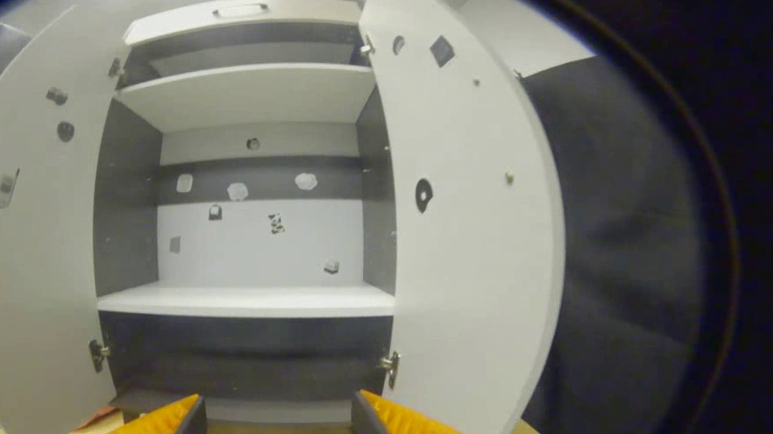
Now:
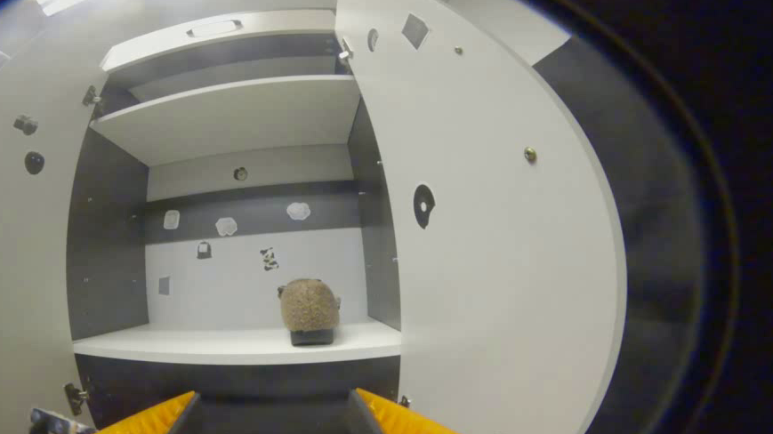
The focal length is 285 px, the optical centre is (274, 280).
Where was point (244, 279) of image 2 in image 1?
[251, 241]
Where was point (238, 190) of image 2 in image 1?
[250, 159]
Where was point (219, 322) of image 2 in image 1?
[226, 280]
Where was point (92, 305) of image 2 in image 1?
[111, 263]
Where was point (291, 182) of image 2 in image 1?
[300, 155]
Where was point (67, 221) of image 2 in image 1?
[92, 186]
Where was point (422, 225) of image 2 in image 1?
[421, 211]
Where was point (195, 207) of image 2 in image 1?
[207, 172]
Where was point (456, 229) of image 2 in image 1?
[449, 222]
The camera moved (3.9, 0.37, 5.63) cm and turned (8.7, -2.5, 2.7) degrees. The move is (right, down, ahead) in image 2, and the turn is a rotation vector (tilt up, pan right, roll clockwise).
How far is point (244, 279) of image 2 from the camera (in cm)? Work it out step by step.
Same point in image 1: (251, 241)
Lens distortion: small
Without the rotation = (251, 241) rotated by (-8.7, 2.5, -2.7) degrees = (263, 285)
Shift in x = 263 - 244 = 19 px
Pixels from centre = 263 - 274 = -11 px
Depth = (focal length · move right - pixels from centre · move ahead) / shift = (285 · 3.9 - (-11) · 5.63) / 19 = (1111.5 - (-61.93)) / 19 = 1173.43 / 19 = 61.8 cm
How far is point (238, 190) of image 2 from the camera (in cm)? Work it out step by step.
Same point in image 1: (250, 159)
Lens distortion: too large to triangulate
Estimated depth ≈ 61.5 cm
